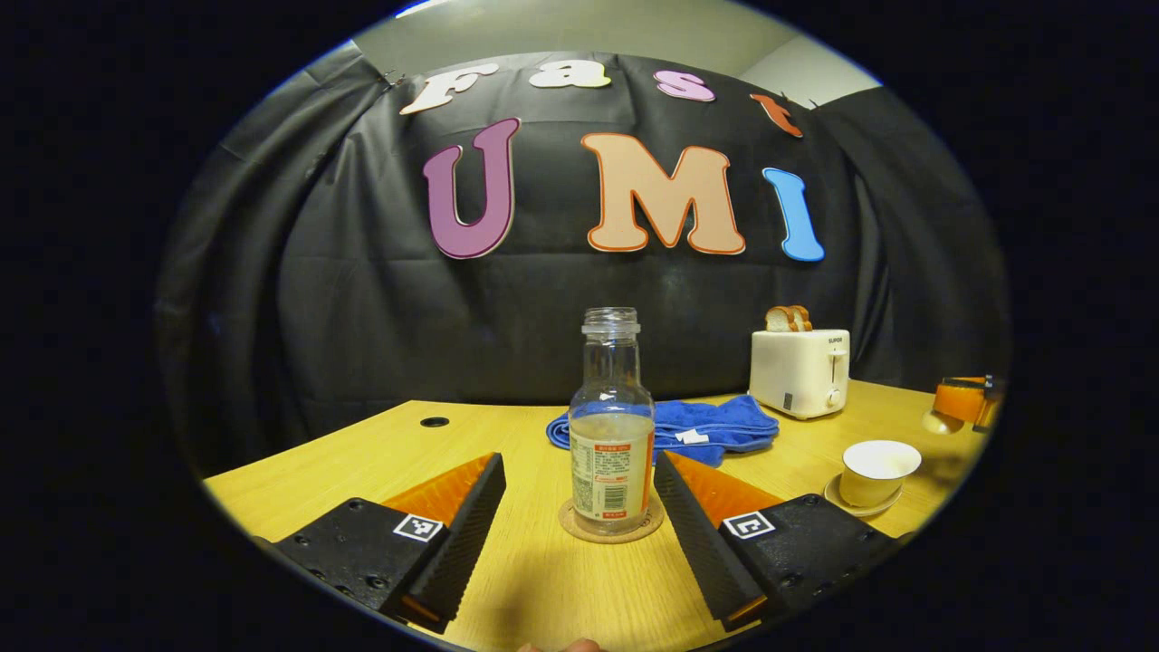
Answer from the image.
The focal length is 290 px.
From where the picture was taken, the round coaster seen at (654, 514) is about 0.195 m away.
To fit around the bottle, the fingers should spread 0.056 m.
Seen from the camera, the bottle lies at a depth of 0.175 m.
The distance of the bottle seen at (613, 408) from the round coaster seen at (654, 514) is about 0.131 m.
